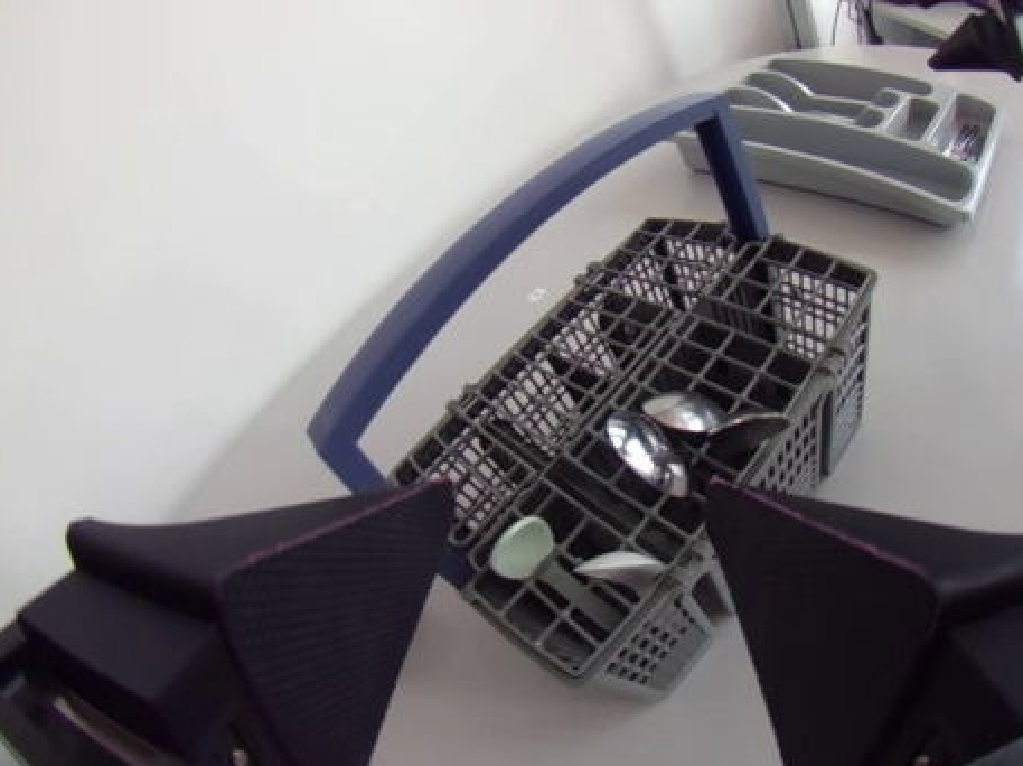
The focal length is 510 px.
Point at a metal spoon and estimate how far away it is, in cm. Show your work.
Location: (634, 435)
Endpoints: (616, 413), (681, 495)
Apparent size = √((681 − 616)² + (495 − 413)²) = 105 px
True size ≈ 3.5 cm
Depth = focal length × true size ÷ apparent size = 510 × 3.5 ÷ 105 = 17.0 cm
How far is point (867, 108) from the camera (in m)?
0.451
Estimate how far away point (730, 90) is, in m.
0.573
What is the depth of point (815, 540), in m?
0.061
